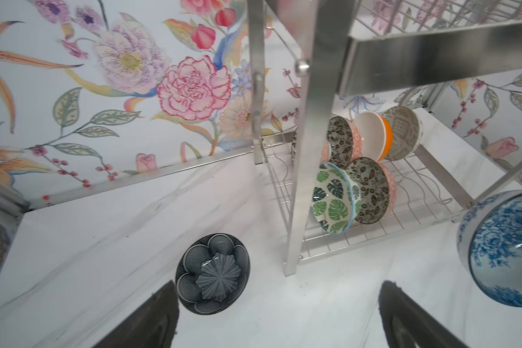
**is the black bowl located at (213, 274) left of the jaws**
Yep.

**Tell me whether the jaws would still fall short of the black bowl located at (213, 274) once pushed 4 in along their axis.**
Yep.

